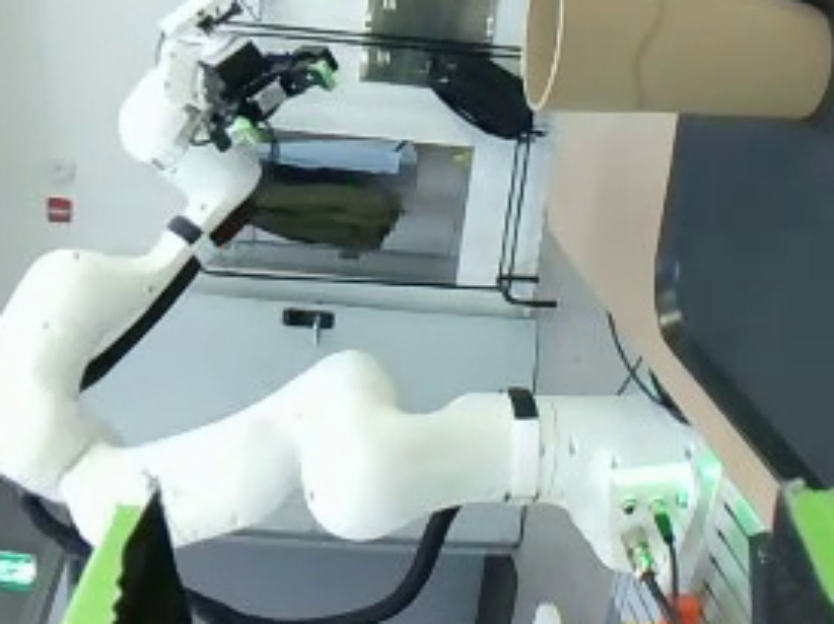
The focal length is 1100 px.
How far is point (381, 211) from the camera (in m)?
4.324
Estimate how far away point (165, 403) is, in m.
4.471
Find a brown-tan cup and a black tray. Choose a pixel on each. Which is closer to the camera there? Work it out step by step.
Brown-tan cup: at (622, 38), depth: about 54.6 cm
Black tray: at (798, 260), depth: about 60.1 cm
Depths: 54.6 < 60.1
Closer: brown-tan cup
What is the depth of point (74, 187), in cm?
437.5
